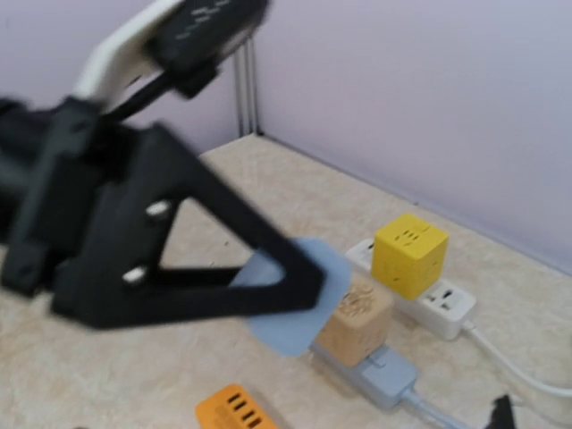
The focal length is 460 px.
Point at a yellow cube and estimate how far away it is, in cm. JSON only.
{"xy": [409, 248], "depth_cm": 45.0}
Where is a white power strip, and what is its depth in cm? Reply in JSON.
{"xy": [445, 306], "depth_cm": 46.4}
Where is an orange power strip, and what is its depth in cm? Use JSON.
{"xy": [231, 408], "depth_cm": 37.1}
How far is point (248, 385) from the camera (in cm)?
42.8
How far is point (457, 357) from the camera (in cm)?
44.2
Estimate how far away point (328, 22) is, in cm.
70.1
